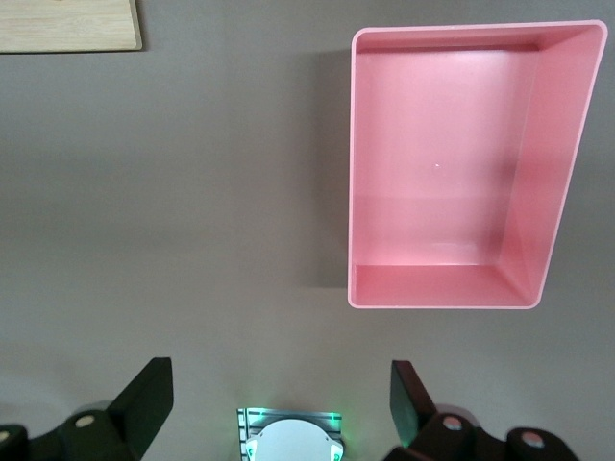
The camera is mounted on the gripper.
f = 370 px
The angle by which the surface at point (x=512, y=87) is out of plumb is 89°.
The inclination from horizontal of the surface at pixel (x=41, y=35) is 2°.
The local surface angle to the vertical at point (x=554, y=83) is 2°.
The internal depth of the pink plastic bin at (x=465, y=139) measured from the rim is 98 millimeters.
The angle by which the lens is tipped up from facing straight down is 23°.
